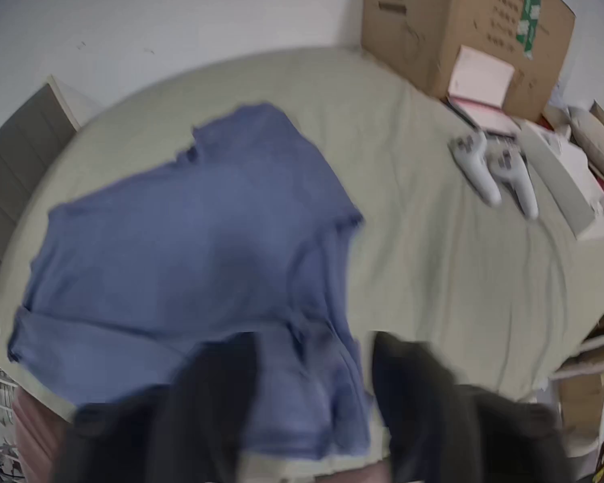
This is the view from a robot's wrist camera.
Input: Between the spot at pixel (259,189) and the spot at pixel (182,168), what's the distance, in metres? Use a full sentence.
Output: The spot at pixel (259,189) and the spot at pixel (182,168) sit about 0.155 m from each other.
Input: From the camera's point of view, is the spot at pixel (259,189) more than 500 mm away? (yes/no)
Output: no
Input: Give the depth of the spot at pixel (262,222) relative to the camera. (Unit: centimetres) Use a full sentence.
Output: Seen from the camera, the spot at pixel (262,222) lies at a depth of 25.9 cm.
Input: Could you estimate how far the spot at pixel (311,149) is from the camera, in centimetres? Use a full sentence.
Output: The camera sees the spot at pixel (311,149) at a depth of 32.1 cm.
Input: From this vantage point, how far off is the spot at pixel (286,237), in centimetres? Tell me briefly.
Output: The depth of the spot at pixel (286,237) is 24.5 cm.
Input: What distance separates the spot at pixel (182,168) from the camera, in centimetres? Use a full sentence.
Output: Measured from the camera, the spot at pixel (182,168) is 32.9 cm away.
